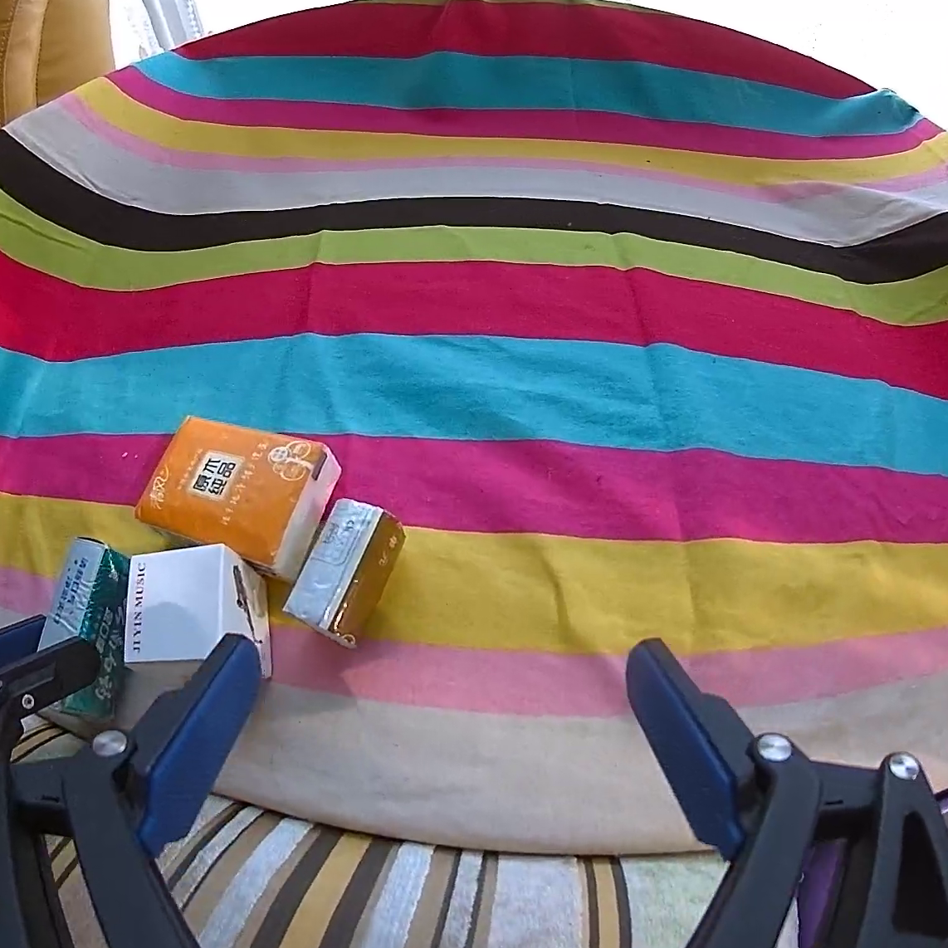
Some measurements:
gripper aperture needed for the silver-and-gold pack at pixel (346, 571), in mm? About 28 mm.
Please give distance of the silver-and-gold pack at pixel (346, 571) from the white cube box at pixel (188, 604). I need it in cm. About 5.4 cm.
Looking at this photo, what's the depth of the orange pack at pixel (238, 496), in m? About 0.178 m.
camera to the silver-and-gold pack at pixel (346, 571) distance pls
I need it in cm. About 16.2 cm.
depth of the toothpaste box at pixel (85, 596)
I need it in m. About 0.156 m.
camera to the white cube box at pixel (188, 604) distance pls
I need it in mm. About 147 mm.
